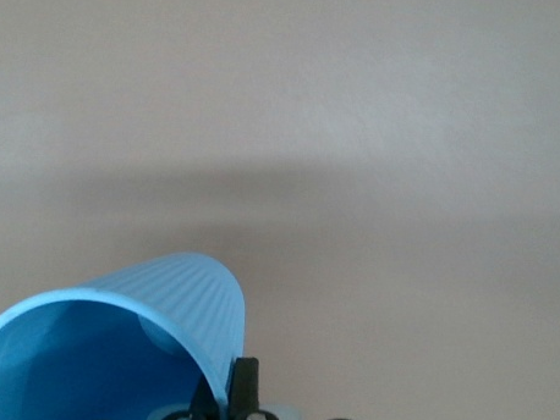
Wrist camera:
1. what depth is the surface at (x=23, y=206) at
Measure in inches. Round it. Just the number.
17
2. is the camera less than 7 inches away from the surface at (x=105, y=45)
No
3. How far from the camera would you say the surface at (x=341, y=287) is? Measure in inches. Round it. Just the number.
17
